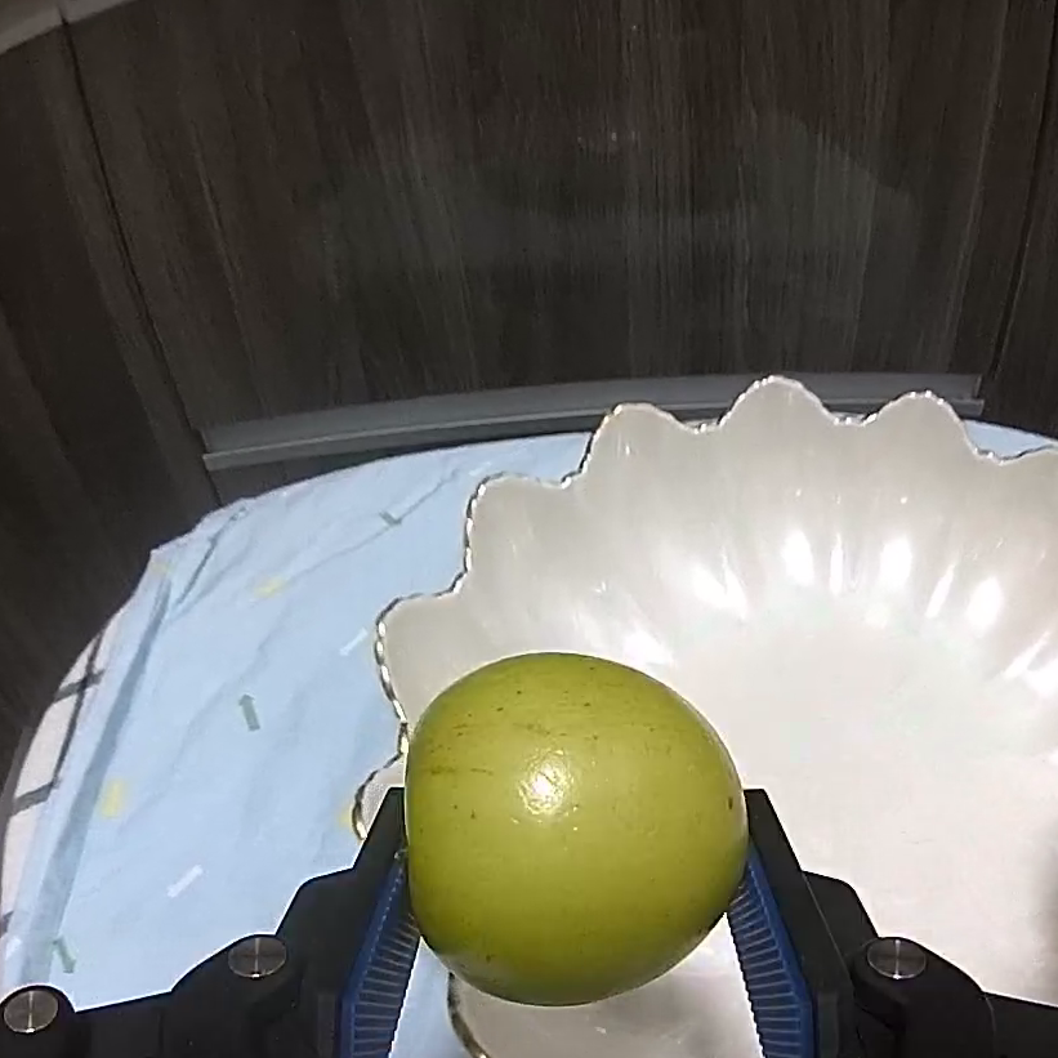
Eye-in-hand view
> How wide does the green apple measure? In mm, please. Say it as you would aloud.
forty-one millimetres
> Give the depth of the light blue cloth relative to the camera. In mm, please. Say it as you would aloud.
two hundred seventy-six millimetres
